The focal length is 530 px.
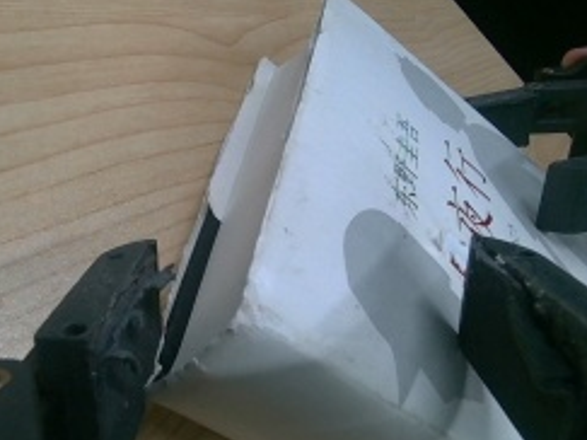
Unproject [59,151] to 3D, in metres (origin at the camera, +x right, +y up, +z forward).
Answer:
(-0.059, 0.017, 0.127)

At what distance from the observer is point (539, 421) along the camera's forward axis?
7.3 centimetres

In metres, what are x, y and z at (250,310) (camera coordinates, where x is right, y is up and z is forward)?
(-0.006, -0.013, 0.073)

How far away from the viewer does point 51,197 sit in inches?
4.68

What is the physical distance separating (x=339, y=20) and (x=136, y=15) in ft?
0.225

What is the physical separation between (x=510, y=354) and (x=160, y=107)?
121 millimetres

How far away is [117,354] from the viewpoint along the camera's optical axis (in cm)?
6.8

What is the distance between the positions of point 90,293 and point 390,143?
0.291 ft

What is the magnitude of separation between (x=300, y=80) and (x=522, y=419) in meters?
0.089

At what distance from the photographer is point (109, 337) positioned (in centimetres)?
6.7

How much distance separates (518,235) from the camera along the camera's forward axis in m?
0.164

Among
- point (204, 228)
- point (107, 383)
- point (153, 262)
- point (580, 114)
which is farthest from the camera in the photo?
point (580, 114)

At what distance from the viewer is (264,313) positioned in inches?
2.91

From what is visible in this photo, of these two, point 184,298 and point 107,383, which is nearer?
point 107,383

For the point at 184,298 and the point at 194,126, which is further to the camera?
the point at 194,126

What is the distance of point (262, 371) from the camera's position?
7.6 cm

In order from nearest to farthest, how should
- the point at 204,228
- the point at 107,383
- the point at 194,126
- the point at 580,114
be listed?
1. the point at 107,383
2. the point at 204,228
3. the point at 194,126
4. the point at 580,114

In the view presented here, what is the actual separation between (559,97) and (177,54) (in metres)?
0.160

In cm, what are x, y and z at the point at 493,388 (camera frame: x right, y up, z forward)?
(3.2, -2.8, 8.7)

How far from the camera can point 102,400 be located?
0.207 feet

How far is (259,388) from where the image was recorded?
7.8 cm

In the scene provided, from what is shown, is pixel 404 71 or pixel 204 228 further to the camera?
pixel 404 71
